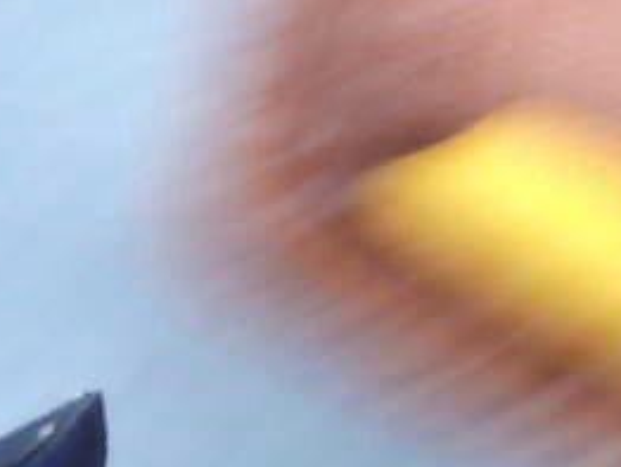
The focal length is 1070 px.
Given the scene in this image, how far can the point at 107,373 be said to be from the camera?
1.692ft

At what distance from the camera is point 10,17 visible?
0.631 metres

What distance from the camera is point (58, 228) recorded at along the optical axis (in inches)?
22.06

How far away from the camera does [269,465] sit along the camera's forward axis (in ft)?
1.515

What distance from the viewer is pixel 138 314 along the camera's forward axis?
517 millimetres

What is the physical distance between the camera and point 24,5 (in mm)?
630

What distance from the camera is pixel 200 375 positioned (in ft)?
1.607

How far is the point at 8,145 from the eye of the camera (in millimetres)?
596

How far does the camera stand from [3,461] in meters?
0.108
